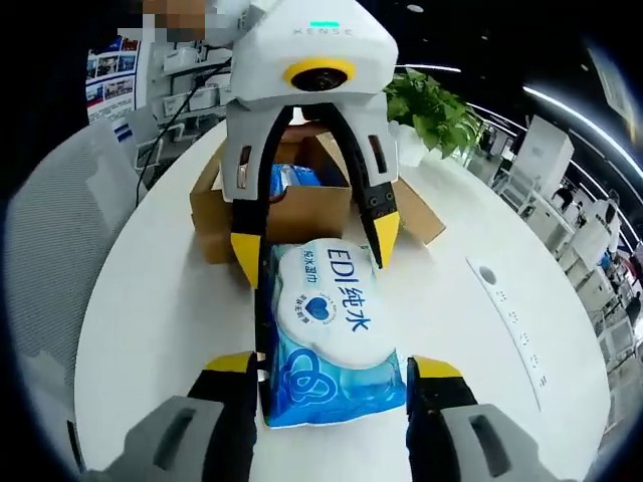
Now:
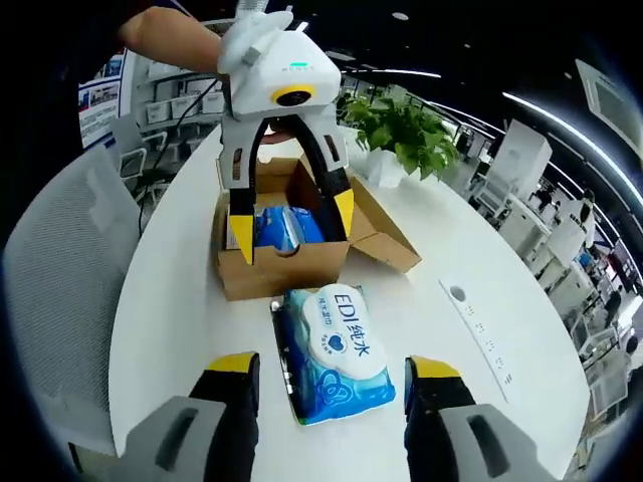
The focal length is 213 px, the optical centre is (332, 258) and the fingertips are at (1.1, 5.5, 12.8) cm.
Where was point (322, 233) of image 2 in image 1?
[322, 184]
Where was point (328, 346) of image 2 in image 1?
[304, 312]
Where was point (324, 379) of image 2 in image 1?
[293, 362]
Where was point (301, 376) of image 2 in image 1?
[274, 357]
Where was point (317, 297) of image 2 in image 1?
[303, 250]
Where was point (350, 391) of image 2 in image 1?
[333, 385]
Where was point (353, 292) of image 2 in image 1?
[355, 249]
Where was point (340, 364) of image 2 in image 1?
[319, 339]
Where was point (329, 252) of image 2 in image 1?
[325, 197]
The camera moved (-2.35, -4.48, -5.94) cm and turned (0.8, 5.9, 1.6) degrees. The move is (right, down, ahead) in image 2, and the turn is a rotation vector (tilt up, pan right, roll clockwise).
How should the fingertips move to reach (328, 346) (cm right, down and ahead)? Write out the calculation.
Same point in image 1: (304, 312)
Lens distortion: small
Without the rotation = (304, 312) rotated by (-0.8, -5.9, -1.6) degrees = (283, 317)
Parallax in x = 283 - 328 = -45 px
Pixels from centre = 283 - 332 = -49 px
Depth = (focal length · move right - pixels from centre · move ahead) / parallax = (213 · (-2.35) - (-49) · (-5.94)) / (-45) = (-500.55 - 291.06) / (-45) = -791.61 / (-45) = 17.6 cm
Right of the camera ≈ -0.4 cm
Down from the camera ≈ 7.8 cm
Offset = (right, down, depth) - fingertips = (-0.4, 7.8, 17.6) - (1.1, 5.5, 12.8) = (-1.5, 2.3, 4.8) cm
Would closing now pinch that exact spot? no
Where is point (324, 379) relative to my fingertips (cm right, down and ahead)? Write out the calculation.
Same point in image 1: (293, 362)
Lens distortion: noticeable, but triangulation still works here
Without the rotation = (293, 362) rotated by (-0.8, -5.9, -1.6) degrees = (273, 370)
Parallax in x = 273 - 324 = -51 px
Pixels from centre = 273 - 332 = -59 px
Depth = (focal length · move right - pixels from centre · move ahead) / parallax = (213 · (-2.35) - (-59) · (-5.94)) / (-51) = (-500.55 - 350.46) / (-51) = -851.01 / (-51) = 16.7 cm
Right of the camera ≈ -0.8 cm
Down from the camera ≈ 10.7 cm
Offset = (right, down, depth) - fingertips = (-0.8, 10.7, 16.7) - (1.1, 5.5, 12.8) = (-1.9, 5.2, 3.9) cm
Would closing now pinch that exact spot? no
